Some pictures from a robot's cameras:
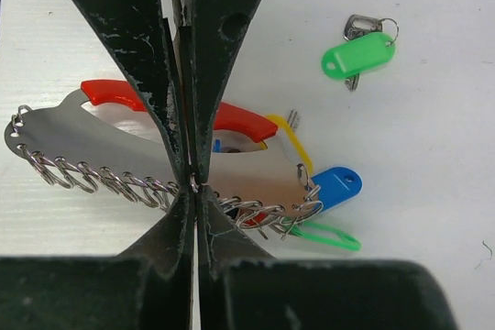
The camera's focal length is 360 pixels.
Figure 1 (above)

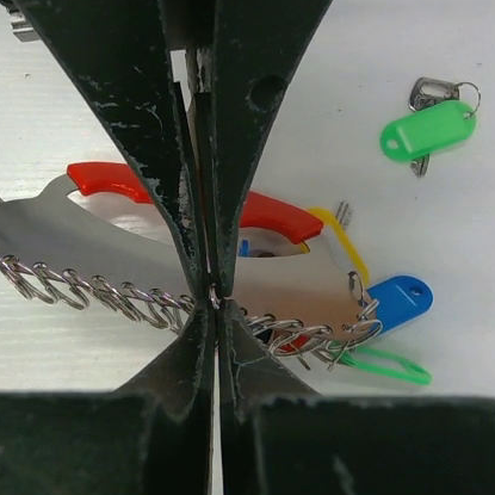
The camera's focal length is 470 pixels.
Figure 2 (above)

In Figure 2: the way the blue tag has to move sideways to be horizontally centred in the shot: left.
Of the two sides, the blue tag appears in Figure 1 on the right.
